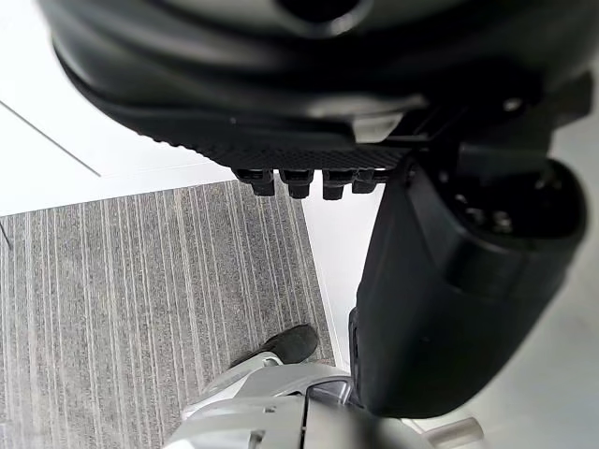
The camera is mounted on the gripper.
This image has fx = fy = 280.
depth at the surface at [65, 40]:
4.4cm.
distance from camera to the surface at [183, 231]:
61.9cm.
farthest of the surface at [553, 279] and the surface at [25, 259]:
The surface at [25, 259].
